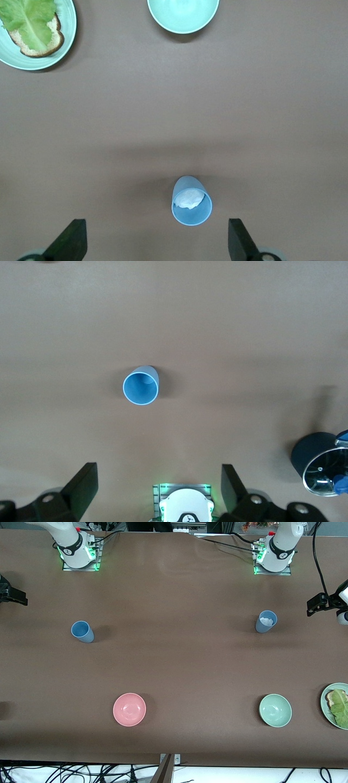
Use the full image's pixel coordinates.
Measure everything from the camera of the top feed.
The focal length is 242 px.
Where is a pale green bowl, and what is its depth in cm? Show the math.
Pixel: (182, 5)
Endpoints: (148, 7), (217, 7)
Apparent size = 217 − 148 = 69 px
Physical size ≈ 13.3 cm
Distance from the camera = focal length × physical size / apparent size = 242 × 13.3 / 69 = 46.6 cm
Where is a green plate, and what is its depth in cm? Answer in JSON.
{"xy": [66, 41], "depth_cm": 49.7}
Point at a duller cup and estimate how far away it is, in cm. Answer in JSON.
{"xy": [192, 200], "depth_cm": 52.8}
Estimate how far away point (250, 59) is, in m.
0.521
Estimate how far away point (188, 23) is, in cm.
49.6
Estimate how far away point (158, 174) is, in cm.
56.3
